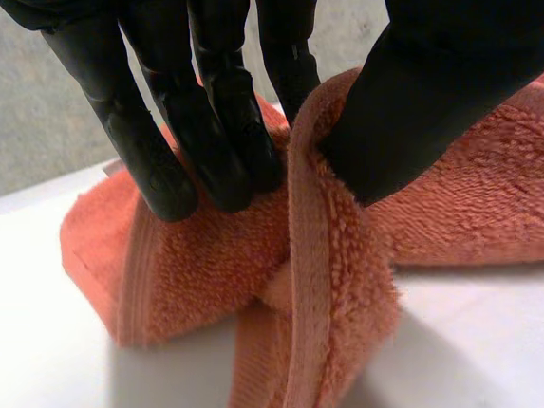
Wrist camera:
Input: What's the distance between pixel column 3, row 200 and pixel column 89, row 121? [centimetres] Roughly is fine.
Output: 16 cm
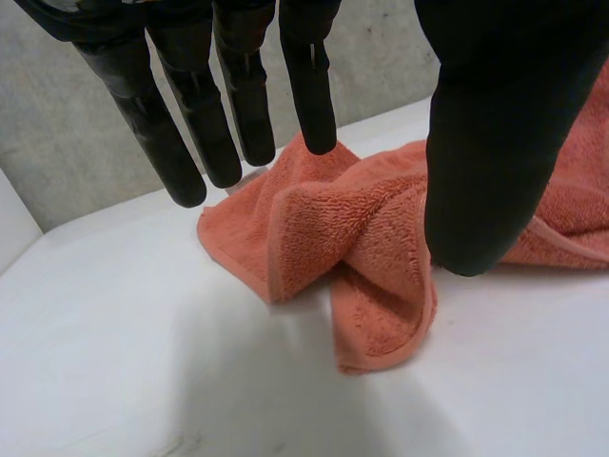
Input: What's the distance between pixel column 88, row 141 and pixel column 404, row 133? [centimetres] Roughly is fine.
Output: 52 cm
